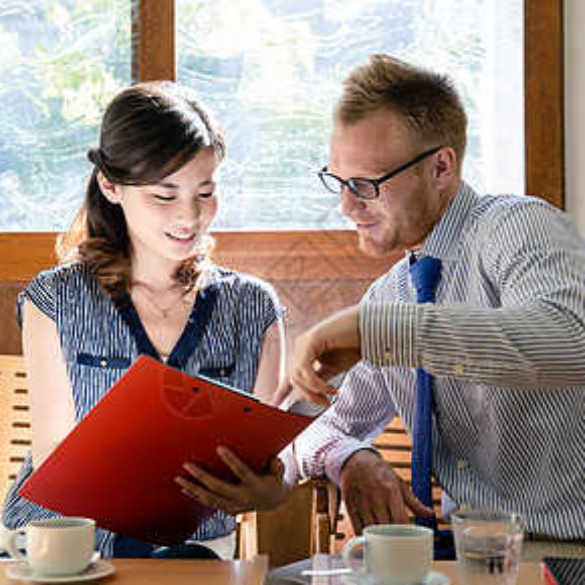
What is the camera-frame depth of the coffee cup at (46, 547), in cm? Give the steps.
Opposite edges: (6, 546), (95, 543)
Real size across the view ≈ 11.3 cm
Size in pixels = √((95 − 6)² + (546 − 543)²) = 89 px
Focal length ≈ 990 px
Depth = focal length × real size ÷ size in pixels = 990 × 11.3 ÷ 89 = 125.7 cm
